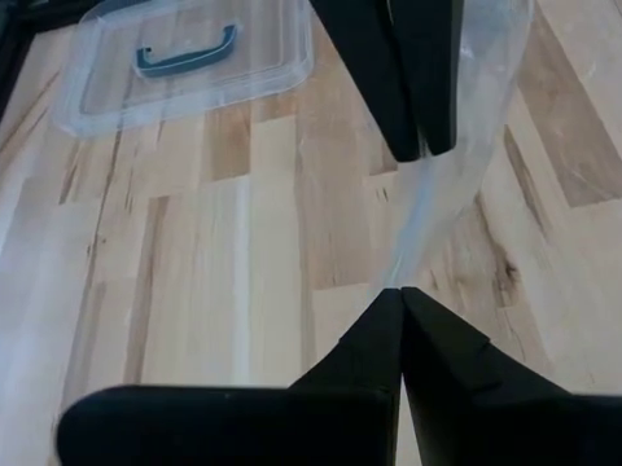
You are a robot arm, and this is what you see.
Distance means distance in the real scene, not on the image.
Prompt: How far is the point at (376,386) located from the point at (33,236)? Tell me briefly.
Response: It comes to 0.397 m.

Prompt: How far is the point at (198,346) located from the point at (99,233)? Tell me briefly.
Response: It comes to 0.141 m.

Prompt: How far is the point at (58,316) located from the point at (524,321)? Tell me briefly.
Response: It comes to 0.323 m.

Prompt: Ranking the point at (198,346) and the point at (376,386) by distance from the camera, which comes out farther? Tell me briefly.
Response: The point at (198,346), I'd say.

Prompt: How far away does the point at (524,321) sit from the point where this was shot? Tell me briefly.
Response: 0.232 m from the camera.

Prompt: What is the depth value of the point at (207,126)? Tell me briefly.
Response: The point at (207,126) sits about 0.380 m away.

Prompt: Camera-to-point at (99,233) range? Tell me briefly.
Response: It's roughly 0.354 m from the lens.

